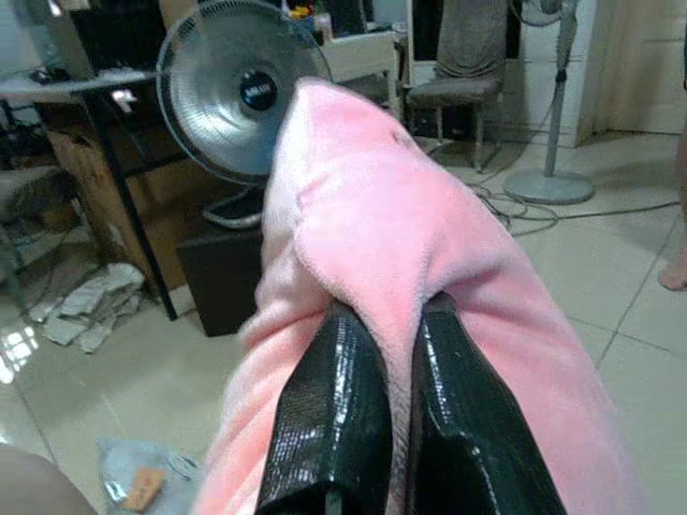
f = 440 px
I'd like to know the distance between the point at 128,259 and the point at 507,356. In centimetres, please. Round it. Reply in plain English.
Straight line: 148 cm.
I'd like to know the distance between the point at 648,308 and the point at 88,356. In centimetres, please. Round it. Reply in plain English.
Straight line: 146 cm.
I'd like to know the distance between the point at 362,256 and the point at 263,376. In centimetres, please. Round it. Reply in plain English.
Straight line: 6 cm.
how far away is the point at 263,376 from the camera in this shot
In centimetres, please. Round it. Reply in plain English.
The depth is 12 cm.
